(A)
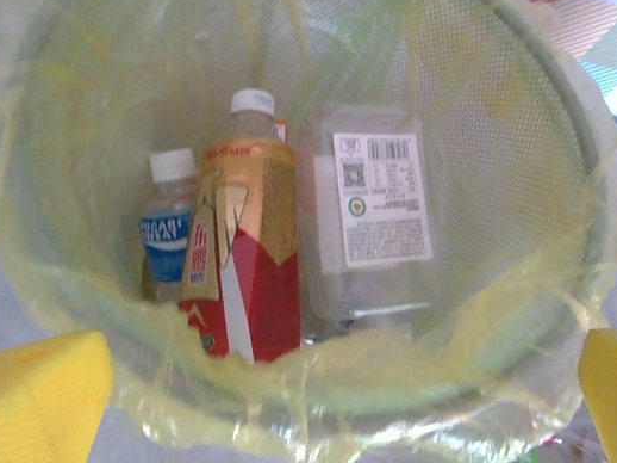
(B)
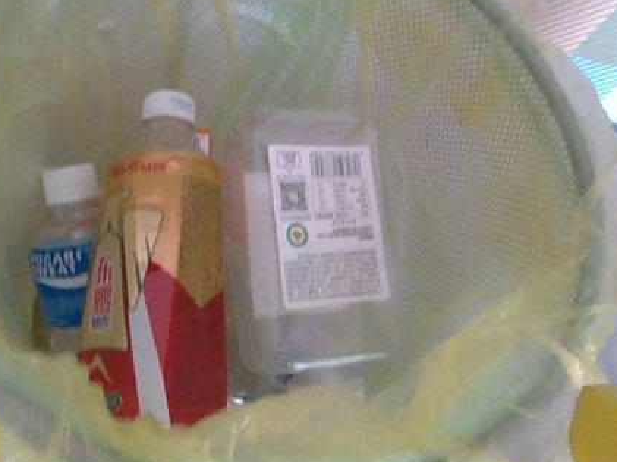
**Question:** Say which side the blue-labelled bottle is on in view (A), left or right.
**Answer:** Left.

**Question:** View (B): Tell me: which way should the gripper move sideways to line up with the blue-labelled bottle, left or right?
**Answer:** Left.

